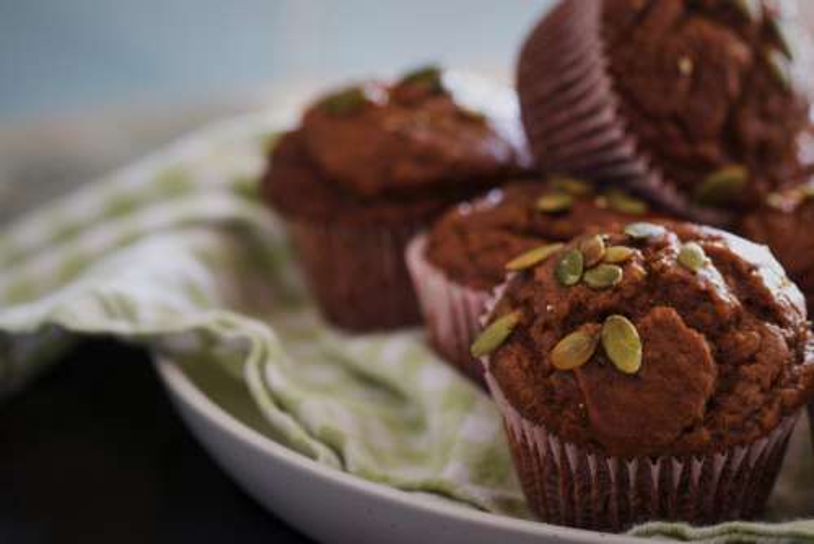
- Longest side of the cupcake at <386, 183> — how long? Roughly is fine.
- About 7 cm
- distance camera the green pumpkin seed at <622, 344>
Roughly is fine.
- About 30 cm
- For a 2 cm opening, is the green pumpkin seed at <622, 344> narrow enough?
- Yes
